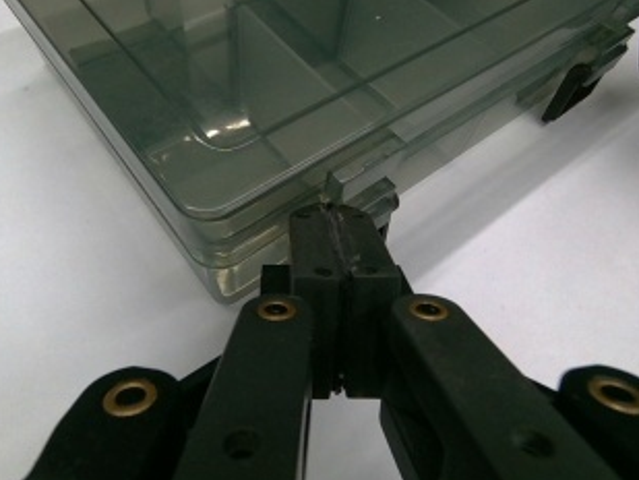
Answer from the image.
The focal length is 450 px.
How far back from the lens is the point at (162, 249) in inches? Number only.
5.4
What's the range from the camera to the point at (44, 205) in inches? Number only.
5.5
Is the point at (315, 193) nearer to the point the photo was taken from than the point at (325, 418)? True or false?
True.
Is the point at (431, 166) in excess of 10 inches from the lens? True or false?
False.
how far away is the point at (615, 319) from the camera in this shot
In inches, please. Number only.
5.6
